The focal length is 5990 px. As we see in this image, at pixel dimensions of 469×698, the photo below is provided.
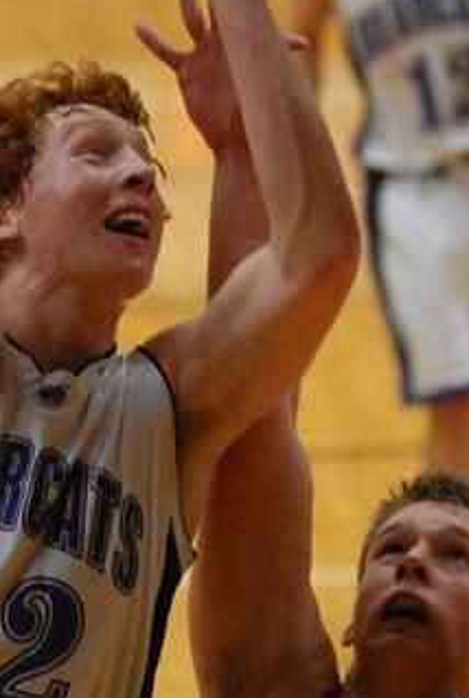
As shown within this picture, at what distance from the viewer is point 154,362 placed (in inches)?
314

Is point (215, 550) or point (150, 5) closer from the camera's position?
point (215, 550)

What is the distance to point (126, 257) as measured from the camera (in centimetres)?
787

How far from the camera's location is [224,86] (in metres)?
8.42

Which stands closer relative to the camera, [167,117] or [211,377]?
[211,377]

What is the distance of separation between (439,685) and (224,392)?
2.52ft

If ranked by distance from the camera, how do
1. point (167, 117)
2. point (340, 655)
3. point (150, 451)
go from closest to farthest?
1. point (150, 451)
2. point (340, 655)
3. point (167, 117)

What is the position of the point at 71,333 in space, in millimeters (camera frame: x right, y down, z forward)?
(-216, -20, 7932)

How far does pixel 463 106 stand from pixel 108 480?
31.5 feet

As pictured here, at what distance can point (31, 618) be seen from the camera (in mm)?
7464

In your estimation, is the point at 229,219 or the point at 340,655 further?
the point at 340,655

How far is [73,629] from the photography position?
7.49 m

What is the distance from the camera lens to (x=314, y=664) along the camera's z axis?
28.4 ft

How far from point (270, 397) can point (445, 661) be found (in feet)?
2.23

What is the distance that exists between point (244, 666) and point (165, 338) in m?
0.76

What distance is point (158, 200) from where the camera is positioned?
8.06m

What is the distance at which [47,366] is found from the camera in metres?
7.88

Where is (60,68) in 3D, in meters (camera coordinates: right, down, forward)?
(-0.24, -0.39, 8.40)

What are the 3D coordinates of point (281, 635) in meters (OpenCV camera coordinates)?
(0.07, 0.41, 8.64)

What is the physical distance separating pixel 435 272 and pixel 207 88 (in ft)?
27.6

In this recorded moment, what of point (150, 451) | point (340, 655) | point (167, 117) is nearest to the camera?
point (150, 451)

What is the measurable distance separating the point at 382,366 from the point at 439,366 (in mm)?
4094

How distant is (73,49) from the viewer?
86.9ft
